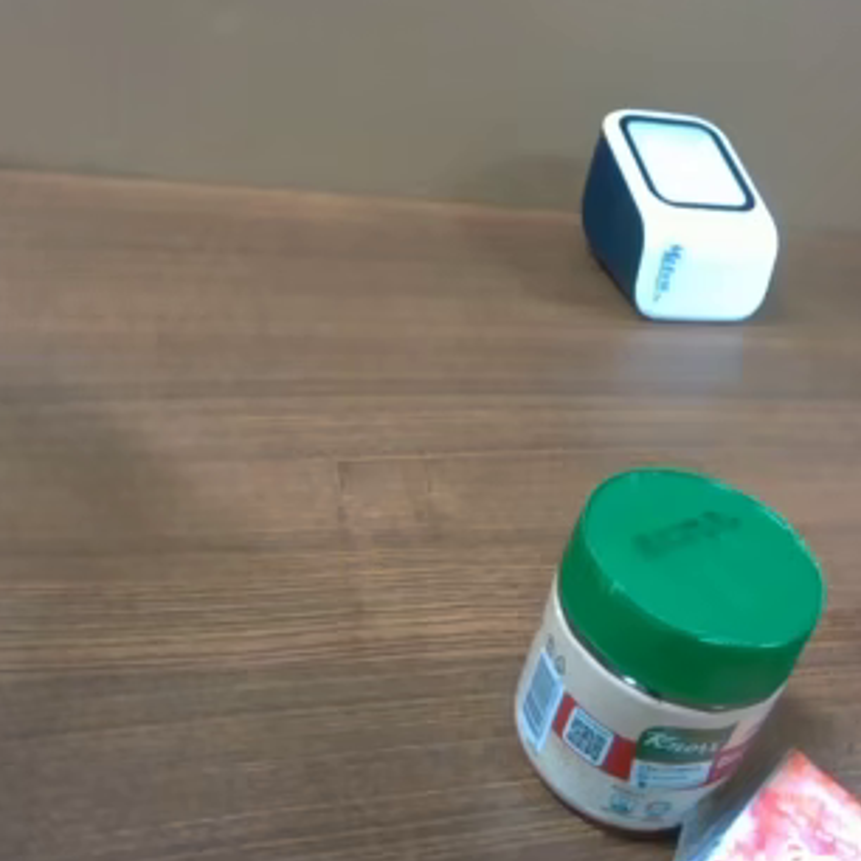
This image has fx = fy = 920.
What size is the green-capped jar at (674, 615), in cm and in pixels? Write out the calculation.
Physical size: about 10.0 cm
Endpoints: (579, 807), (736, 493)
Apparent size = sqrt((736 - 579)^2 + (807 - 493)^2) = 351 px
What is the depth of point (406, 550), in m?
0.345
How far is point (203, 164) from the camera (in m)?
0.591
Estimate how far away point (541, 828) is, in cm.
25.9
